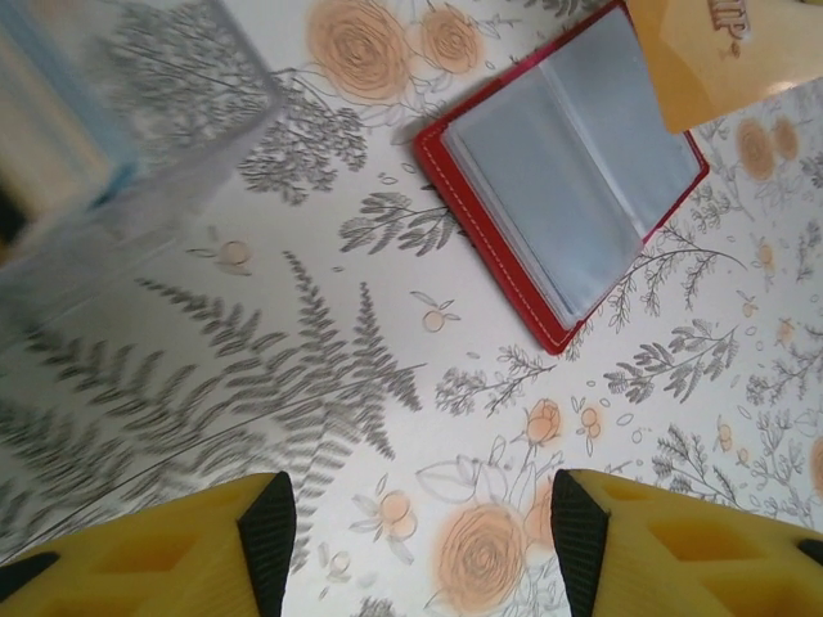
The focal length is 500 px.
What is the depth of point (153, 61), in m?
0.150
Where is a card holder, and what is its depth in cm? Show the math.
Pixel: (558, 166)
Edge pixels: (512, 71), (636, 257)
Apparent size = sqrt((636 - 512)^2 + (257 - 71)^2) = 224 px
True size ≈ 10.0 cm
Depth = focal length * true size / apparent size = 500 * 10.0 / 224 = 22.3 cm
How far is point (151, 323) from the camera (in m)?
0.143
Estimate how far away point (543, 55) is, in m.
0.224
